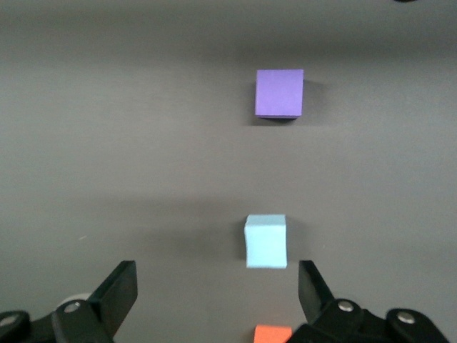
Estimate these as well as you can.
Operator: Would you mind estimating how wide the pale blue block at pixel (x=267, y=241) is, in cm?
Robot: Approximately 6 centimeters.
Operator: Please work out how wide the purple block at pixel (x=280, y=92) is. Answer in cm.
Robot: Maybe 6 centimeters.
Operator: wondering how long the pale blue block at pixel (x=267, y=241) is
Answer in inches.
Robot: It measures roughly 3 inches.
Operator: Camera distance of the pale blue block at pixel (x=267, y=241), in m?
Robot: 0.39 meters, roughly.
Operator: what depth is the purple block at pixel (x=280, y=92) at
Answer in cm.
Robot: Somewhere near 36 centimeters.
